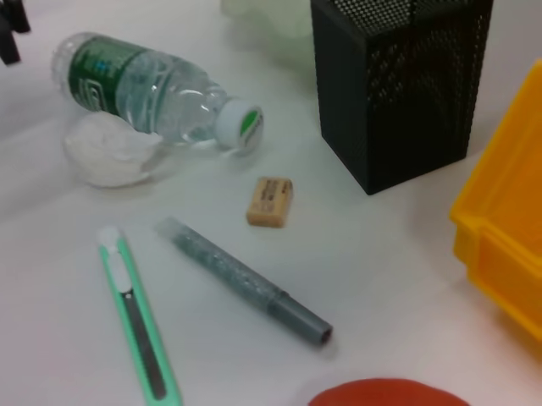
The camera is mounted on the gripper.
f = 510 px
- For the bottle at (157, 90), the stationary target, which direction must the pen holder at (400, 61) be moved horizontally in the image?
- Left.
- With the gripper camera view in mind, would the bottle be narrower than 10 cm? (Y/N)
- Y.
